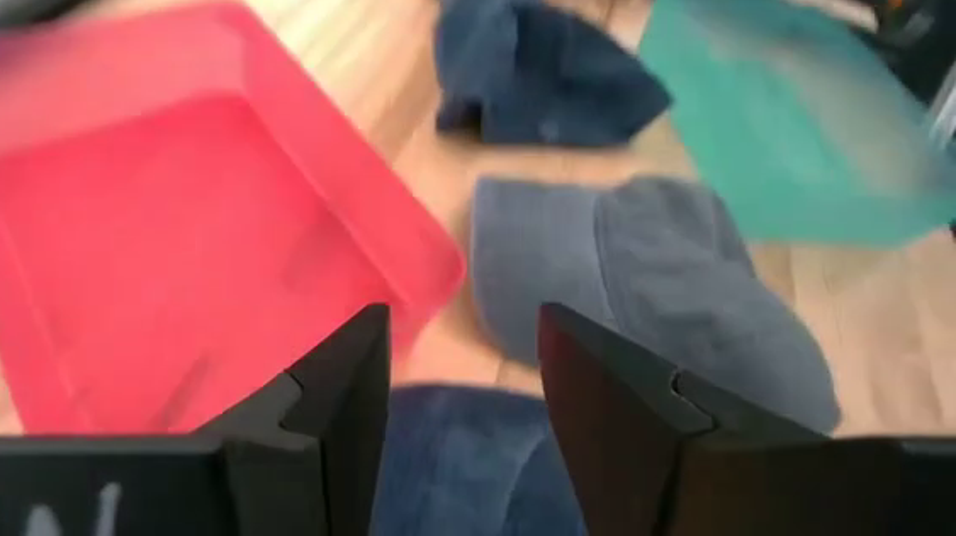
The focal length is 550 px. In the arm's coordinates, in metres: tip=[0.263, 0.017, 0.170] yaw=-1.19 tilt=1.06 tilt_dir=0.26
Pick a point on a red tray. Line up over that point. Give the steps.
Red tray: pixel (187, 221)
Where the gripper would land: (357, 533)
Error right in the picture ≈ -0.112 m
Error up in the picture ≈ 0.158 m
Picture right, in the arm's axes = (cos(yaw), sin(yaw)) = (cos(-1.19), sin(-1.19)) = (0.372, -0.928)
Picture up, in the arm's axes = (-sin(yaw), cos(yaw)) = (0.928, 0.372)
Move = error right * picture right + error up * picture up = -0.112 * (0.372, -0.928) + 0.158 * (0.928, 0.372) = (0.105, 0.163) m
Target = tip + move = (0.263, 0.017) + (0.105, 0.163) = (0.368, 0.180) m
Distance to move = sqrt(0.105^2 + 0.163^2) = 0.194 m
Lined up before the move (within 0.02 m)? 0.194 >= 0.02, so no
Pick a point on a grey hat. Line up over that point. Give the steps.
Grey hat: pixel (629, 253)
Where the gripper would land: (357, 533)
Error right in the picture ≈ 0.150 m
Error up in the picture ≈ 0.152 m
Picture right, in the arm's axes = (cos(yaw), sin(yaw)) = (cos(-1.19), sin(-1.19)) = (0.372, -0.928)
Picture up, in the arm's axes = (-sin(yaw), cos(yaw)) = (0.928, 0.372)
Move = error right * picture right + error up * picture up = 0.150 * (0.372, -0.928) + 0.152 * (0.928, 0.372) = (0.197, -0.083) m
Target = tip + move = (0.263, 0.017) + (0.197, -0.083) = (0.460, -0.066) m
Distance to move = sqrt(0.197^2 + (-0.083)^2) = 0.214 m
Lined up before the move (within 0.02 m)? 0.214 >= 0.02, so no
